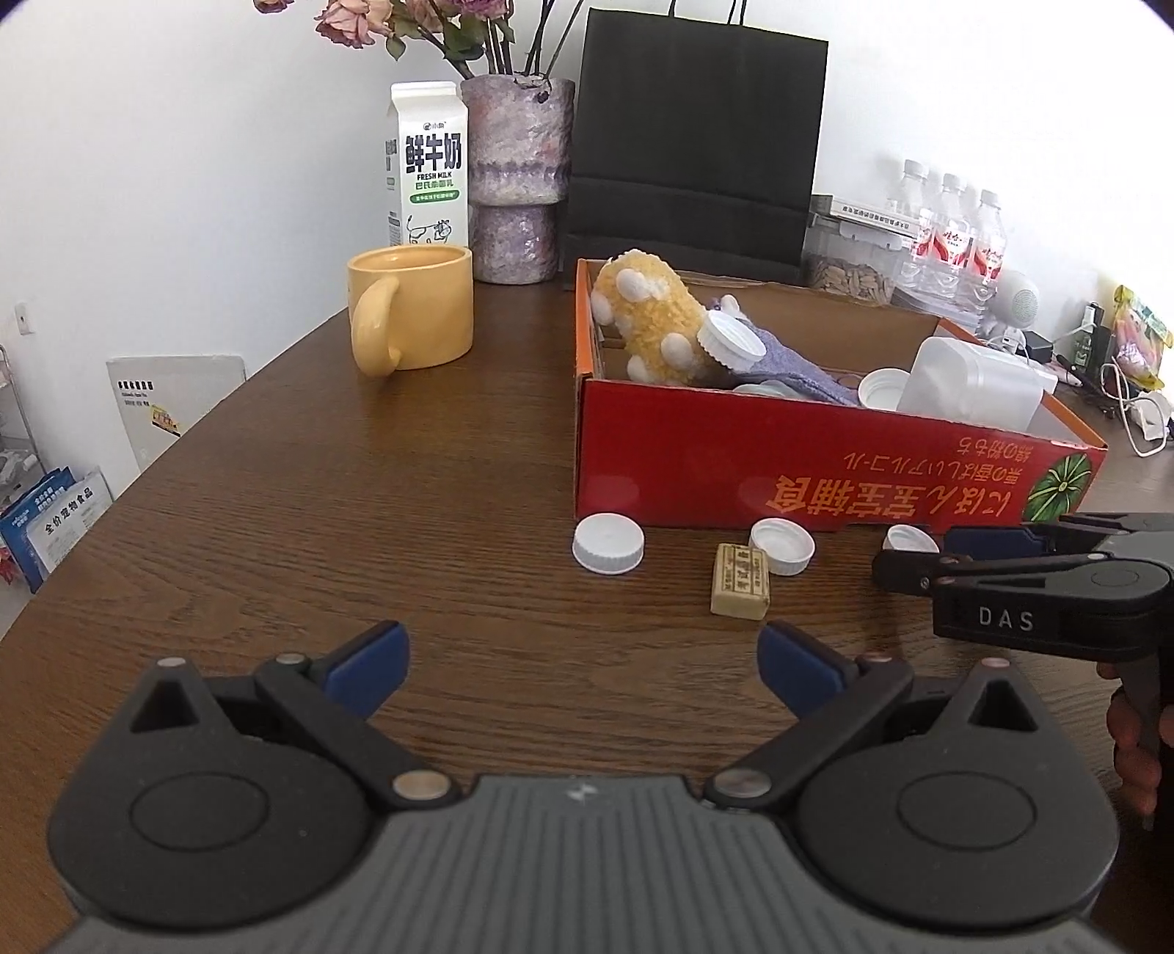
Range to the milk carton (m)?
Roughly 0.445m

I'm curious how wide the white bottle cap located at (609, 541) is. Answer in m.
Roughly 0.029m

Distance, the red cardboard box located at (658, 455) to the milk carton located at (425, 147) (m)?
Roughly 0.432m

How far apart, point to point, are the white bottle cap located at (609, 541) and the black paper bag located at (695, 120) (m)?
Roughly 0.474m

